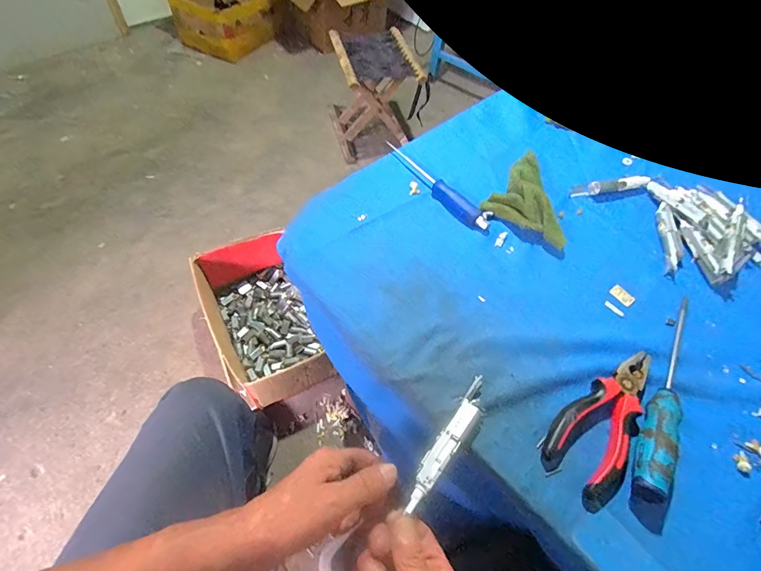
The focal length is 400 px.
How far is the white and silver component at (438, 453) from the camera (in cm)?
34.7
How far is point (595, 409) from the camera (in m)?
0.356
